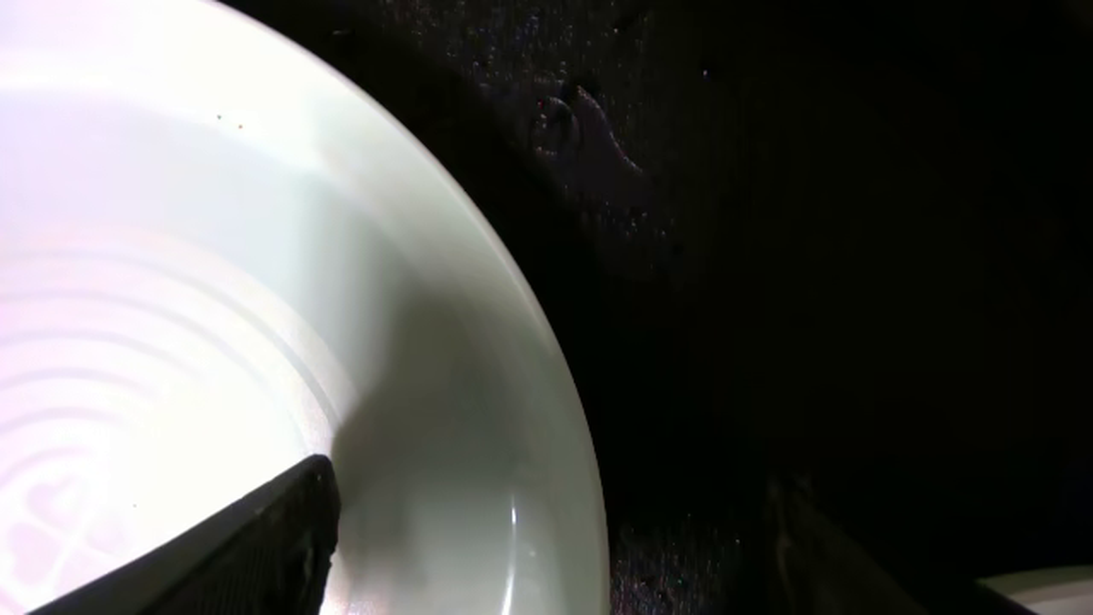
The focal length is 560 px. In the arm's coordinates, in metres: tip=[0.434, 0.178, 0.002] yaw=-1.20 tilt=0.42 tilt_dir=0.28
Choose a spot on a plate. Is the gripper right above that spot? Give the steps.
Plate: at (270, 310)
Going straight down, the gripper lands at: (540, 506)
Gap right in the image: about -0.048 m
Gap up in the image: about 0.034 m
Image right, in the arm's axes = (cos(yaw), sin(yaw)) = (cos(-1.20), sin(-1.20)) = (0.362, -0.932)
Image up, in the arm's axes = (-sin(yaw), cos(yaw)) = (0.932, 0.362)
Move = gap right * image right + gap up * image up = -0.048 * (0.362, -0.932) + 0.034 * (0.932, 0.362) = (0.014, 0.057) m
Target = tip + move = (0.434, 0.178) + (0.014, 0.057) = (0.448, 0.235) m
Length of the move = sqrt(0.014^2 + 0.057^2) = 0.059 m
Lined up (within 0.02 m)? 0.059 >= 0.02, so no
